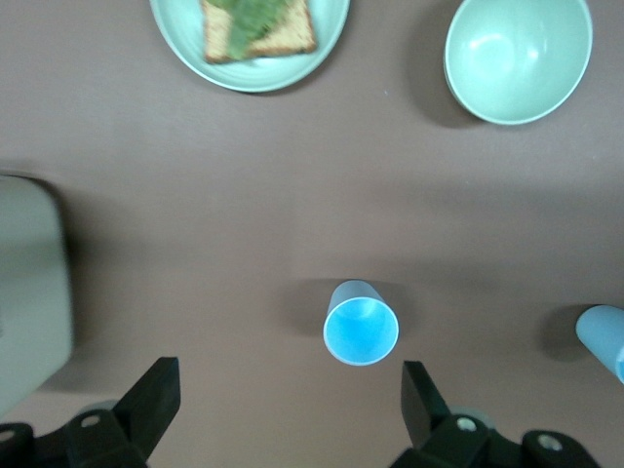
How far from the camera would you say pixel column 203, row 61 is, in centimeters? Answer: Looks like 40.3 cm.
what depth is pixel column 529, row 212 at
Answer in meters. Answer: 0.442 m.
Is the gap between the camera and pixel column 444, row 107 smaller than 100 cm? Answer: Yep.
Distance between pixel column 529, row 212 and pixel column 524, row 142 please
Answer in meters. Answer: I get 0.081 m.
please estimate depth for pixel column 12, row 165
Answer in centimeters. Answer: Maybe 44.2 cm.
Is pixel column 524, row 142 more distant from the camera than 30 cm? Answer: Yep.
